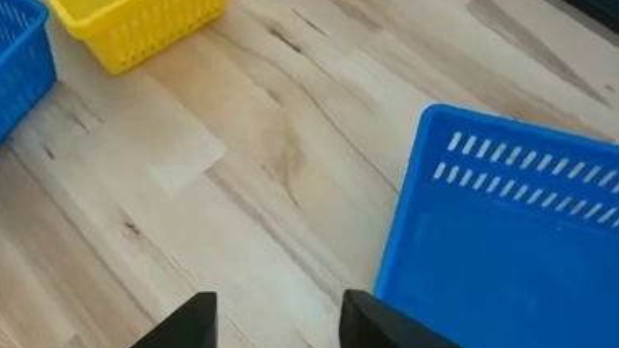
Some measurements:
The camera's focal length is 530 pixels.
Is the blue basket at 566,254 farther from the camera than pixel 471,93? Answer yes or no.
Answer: No.
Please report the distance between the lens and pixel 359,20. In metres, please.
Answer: 0.365
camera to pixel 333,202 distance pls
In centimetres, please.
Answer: 30.3
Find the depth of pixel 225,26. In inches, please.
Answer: 14.2
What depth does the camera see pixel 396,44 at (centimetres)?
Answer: 35.6
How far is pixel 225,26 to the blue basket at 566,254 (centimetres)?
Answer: 24.3
